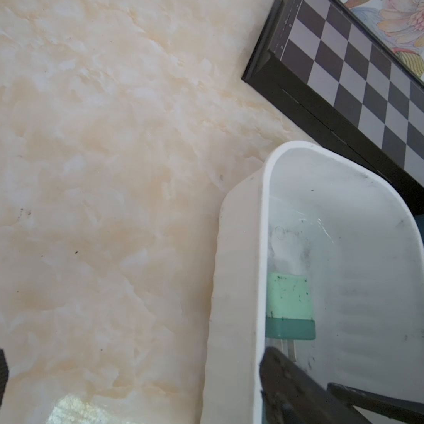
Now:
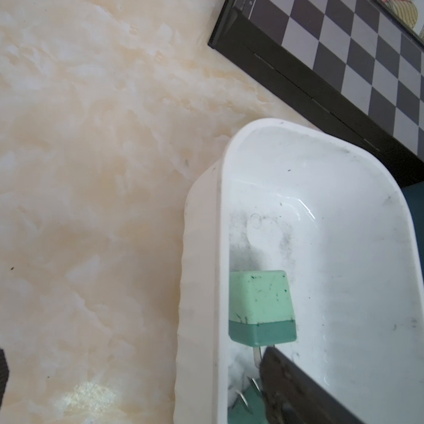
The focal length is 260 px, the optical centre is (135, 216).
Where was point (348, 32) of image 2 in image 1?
[364, 77]
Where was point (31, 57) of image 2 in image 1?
[98, 79]
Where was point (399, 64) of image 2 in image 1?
[409, 108]
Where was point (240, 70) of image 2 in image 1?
[268, 102]
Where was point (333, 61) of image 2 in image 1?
[351, 101]
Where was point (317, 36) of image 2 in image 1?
[337, 78]
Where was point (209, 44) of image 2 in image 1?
[242, 78]
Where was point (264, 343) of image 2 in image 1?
[286, 337]
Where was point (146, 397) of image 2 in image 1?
[182, 379]
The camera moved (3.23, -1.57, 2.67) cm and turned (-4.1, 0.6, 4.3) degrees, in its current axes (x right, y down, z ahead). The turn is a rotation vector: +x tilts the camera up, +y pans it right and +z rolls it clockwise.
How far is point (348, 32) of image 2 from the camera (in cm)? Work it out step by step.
Match in image 1: (364, 77)
Lens distortion: small, but non-square pixels can throw off triangulation
Depth ≈ 25.6 cm
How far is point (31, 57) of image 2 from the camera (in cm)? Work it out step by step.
Match in image 1: (98, 79)
Lens distortion: small, but non-square pixels can throw off triangulation
Depth ≈ 18.6 cm
